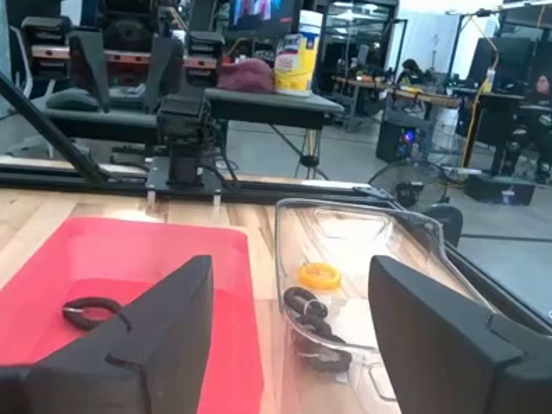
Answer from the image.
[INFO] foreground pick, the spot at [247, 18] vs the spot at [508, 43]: The spot at [247, 18].
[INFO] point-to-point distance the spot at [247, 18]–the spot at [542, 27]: 463 cm.
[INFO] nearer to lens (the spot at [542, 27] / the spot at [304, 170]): The spot at [304, 170].
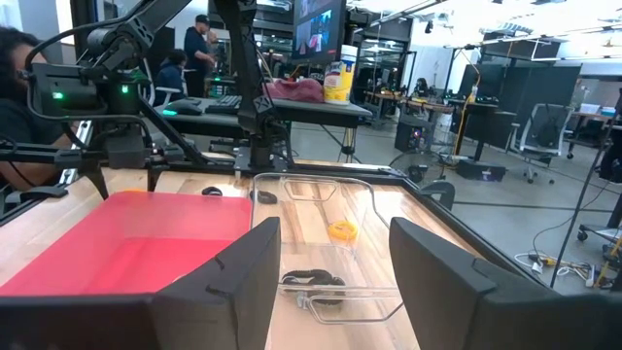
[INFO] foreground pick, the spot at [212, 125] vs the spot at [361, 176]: The spot at [361, 176].
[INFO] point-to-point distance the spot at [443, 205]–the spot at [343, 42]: 68 cm.
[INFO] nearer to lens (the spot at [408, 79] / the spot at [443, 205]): The spot at [443, 205].
